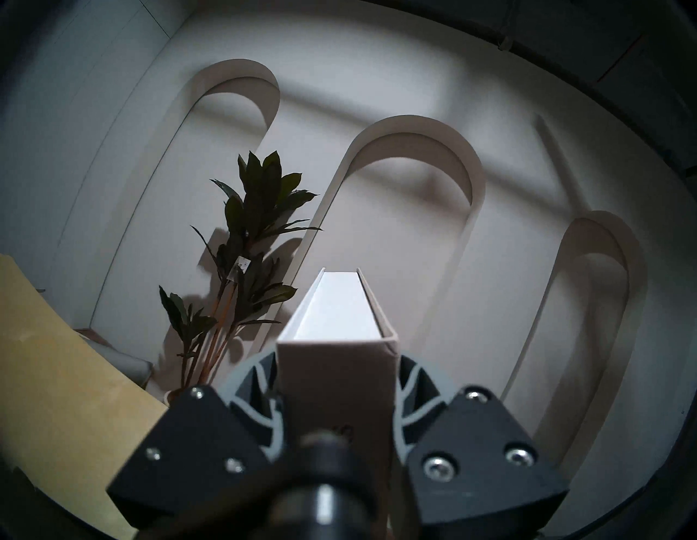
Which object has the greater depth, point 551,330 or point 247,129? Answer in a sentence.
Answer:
Of point 551,330 and point 247,129, the one with the larger depth is point 247,129.
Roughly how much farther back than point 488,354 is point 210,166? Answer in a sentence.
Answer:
Measured from the camera, point 210,166 sits behind point 488,354 by 40 cm.
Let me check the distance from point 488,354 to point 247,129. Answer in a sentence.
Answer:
The estimated distance from point 247,129 to point 488,354 is 201 cm.
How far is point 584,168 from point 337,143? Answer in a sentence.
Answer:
Between point 584,168 and point 337,143, the distance is 152 cm.
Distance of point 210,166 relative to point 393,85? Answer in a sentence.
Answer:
Point 210,166 lies at a distance from point 393,85 of about 128 cm.
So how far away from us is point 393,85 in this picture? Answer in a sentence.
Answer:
Point 393,85 lies at roughly 148 cm from the camera.
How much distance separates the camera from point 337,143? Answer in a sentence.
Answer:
The range from the camera to point 337,143 is 146 cm.
